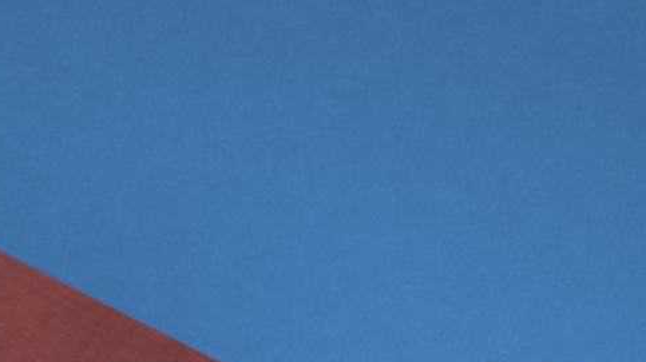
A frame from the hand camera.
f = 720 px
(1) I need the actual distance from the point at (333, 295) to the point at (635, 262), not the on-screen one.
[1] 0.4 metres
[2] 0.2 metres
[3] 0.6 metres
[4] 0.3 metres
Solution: [3] 0.6 metres
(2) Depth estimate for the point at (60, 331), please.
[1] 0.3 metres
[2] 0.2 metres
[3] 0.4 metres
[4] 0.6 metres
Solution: [3] 0.4 metres
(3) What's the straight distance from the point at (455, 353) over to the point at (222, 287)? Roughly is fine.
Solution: 0.4 metres
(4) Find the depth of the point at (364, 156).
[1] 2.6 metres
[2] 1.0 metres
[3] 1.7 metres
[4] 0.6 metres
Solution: [3] 1.7 metres
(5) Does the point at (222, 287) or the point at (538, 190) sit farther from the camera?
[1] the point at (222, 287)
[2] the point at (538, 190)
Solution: [2] the point at (538, 190)
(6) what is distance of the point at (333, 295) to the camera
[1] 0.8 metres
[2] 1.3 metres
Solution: [2] 1.3 metres
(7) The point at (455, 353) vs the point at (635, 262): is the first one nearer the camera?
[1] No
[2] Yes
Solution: [2] Yes
